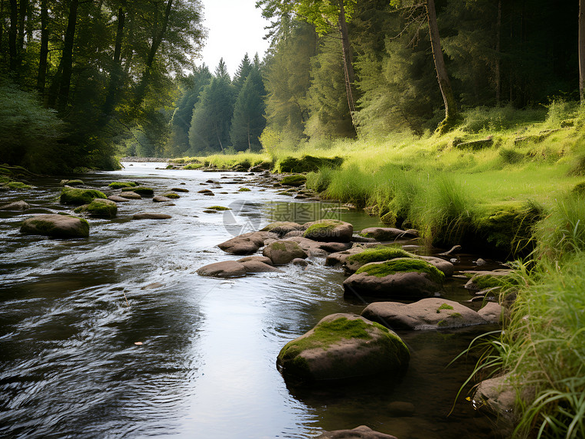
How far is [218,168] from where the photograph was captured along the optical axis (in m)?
34.4

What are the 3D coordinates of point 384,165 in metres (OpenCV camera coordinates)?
(2.98, -1.75, 13.03)

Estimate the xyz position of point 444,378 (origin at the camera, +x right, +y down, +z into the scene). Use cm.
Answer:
(106, 111, 280)

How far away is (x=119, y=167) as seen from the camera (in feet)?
102

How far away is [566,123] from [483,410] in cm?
1242

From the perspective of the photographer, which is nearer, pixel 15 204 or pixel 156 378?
pixel 156 378

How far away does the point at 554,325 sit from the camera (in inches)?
72.9

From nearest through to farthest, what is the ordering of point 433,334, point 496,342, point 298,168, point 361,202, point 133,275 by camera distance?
1. point 496,342
2. point 433,334
3. point 133,275
4. point 361,202
5. point 298,168

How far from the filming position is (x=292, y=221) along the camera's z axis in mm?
9121

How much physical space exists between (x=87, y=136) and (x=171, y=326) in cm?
2040

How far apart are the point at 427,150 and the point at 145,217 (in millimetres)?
11230

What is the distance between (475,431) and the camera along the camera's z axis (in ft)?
7.28

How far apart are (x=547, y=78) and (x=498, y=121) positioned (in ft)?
22.2

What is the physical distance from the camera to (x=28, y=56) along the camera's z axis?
19.9 meters

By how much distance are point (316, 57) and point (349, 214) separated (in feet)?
98.5

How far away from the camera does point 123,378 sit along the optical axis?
2.69 meters

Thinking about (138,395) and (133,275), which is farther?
(133,275)

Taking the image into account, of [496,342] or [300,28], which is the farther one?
[300,28]

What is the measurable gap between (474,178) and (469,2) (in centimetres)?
1446

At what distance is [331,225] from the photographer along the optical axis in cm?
717

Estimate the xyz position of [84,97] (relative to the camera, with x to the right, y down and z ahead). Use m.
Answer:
(-10.97, -6.42, 20.61)

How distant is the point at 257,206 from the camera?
11.5 metres

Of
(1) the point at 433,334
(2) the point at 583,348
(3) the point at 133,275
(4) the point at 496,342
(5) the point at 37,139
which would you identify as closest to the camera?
(2) the point at 583,348
